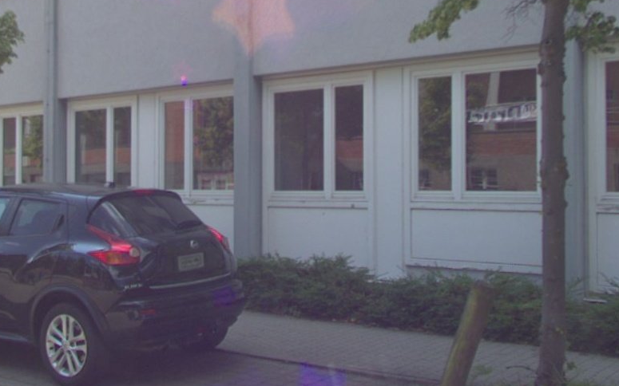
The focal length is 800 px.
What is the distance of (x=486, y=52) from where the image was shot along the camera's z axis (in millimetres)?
10166

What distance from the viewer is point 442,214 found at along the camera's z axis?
10616 millimetres

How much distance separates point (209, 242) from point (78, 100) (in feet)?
28.5

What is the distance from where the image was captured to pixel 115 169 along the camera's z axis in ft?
46.0

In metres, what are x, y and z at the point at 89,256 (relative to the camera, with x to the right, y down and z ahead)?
(-1.66, 0.47, 5.87)

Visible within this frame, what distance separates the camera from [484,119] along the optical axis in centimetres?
1768

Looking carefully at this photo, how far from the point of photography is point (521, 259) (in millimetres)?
10105

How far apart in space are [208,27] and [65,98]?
3600mm

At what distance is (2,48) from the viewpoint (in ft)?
30.2

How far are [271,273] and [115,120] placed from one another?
19.2 feet

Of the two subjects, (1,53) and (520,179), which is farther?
(520,179)

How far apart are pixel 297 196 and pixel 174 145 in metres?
2.46

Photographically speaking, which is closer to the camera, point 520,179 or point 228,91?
point 228,91

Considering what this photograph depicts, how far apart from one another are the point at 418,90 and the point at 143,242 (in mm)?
5690

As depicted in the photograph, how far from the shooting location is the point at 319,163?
13.5m

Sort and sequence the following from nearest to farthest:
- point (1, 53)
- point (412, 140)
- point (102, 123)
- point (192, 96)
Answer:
point (1, 53) → point (412, 140) → point (192, 96) → point (102, 123)

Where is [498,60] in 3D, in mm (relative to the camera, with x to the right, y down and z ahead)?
(2293, -1605, 10227)

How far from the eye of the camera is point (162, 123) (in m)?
13.3

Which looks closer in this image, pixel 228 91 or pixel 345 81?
pixel 345 81

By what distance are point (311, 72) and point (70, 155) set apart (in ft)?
18.2

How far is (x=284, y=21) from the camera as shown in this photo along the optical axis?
11.7m

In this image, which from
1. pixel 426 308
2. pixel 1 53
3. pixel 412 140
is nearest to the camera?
pixel 426 308

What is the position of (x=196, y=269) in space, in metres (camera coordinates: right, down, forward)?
(-0.91, 0.60, 6.32)
